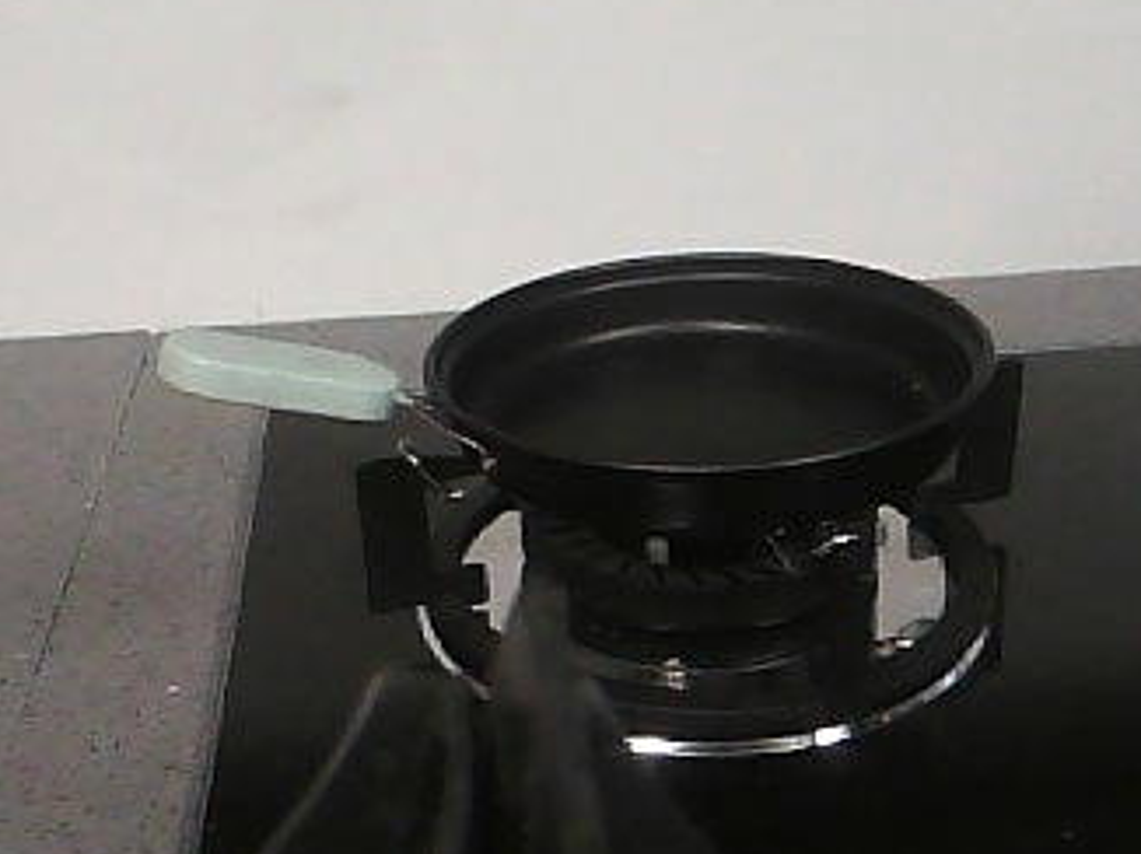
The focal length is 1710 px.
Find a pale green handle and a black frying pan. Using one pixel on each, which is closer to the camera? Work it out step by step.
Pale green handle: pixel (271, 376), depth ≈ 44.2 cm
Black frying pan: pixel (705, 397), depth ≈ 54.2 cm
Depths: 44.2 < 54.2
Closer to the camera: pale green handle
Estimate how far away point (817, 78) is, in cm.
75.1
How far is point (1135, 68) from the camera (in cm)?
75.8
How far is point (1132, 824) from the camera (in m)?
0.431
